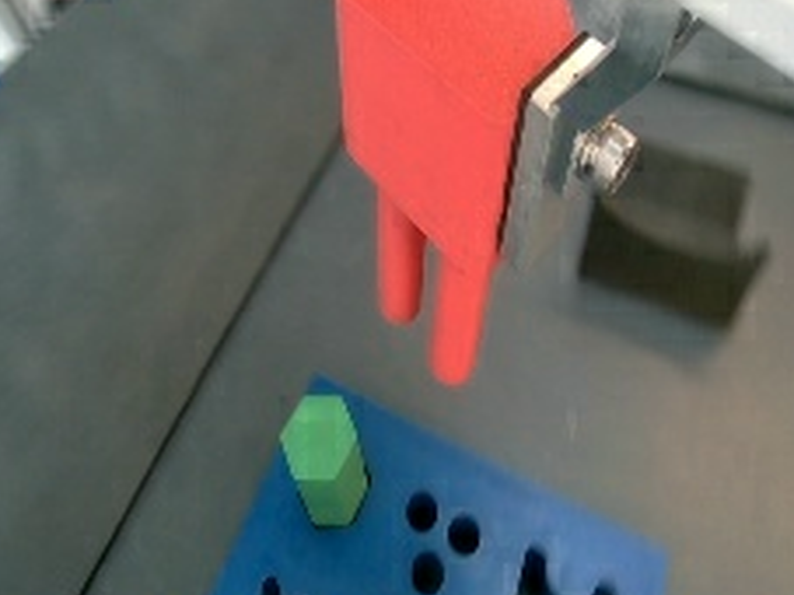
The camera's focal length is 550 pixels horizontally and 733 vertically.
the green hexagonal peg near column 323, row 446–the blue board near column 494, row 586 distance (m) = 0.11
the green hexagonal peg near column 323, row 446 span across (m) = 0.03
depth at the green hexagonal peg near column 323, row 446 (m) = 0.29
